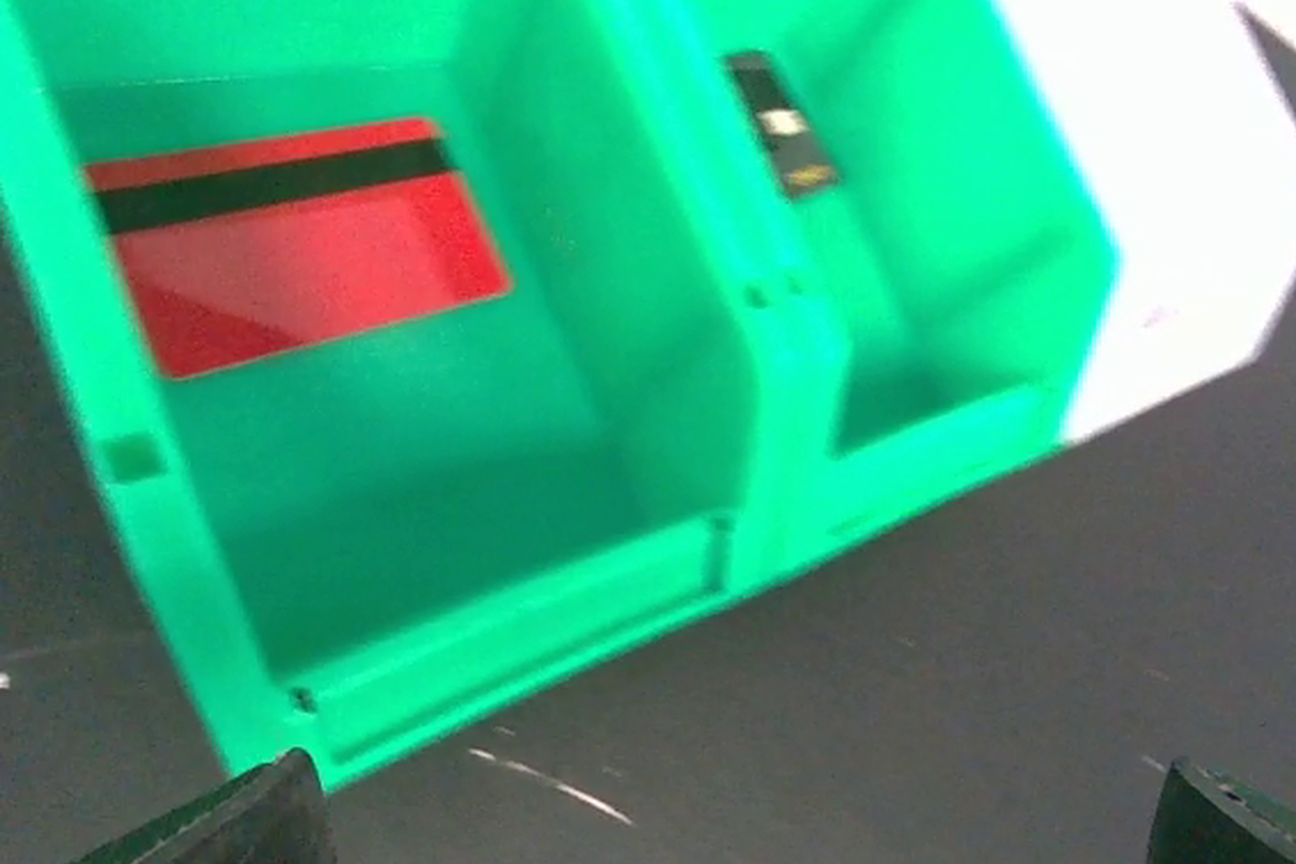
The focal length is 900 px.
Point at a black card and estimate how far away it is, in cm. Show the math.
Location: (803, 163)
Endpoints: (747, 54), (815, 189)
Apparent size = sqrt((815 - 747)**2 + (189 - 54)**2) = 151 px
Physical size ~ 5.1 cm
Depth = focal length * physical size / apparent size = 900 * 5.1 / 151 = 30.4 cm
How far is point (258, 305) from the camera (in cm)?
21.0
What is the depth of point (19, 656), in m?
0.174
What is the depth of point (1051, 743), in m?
0.288
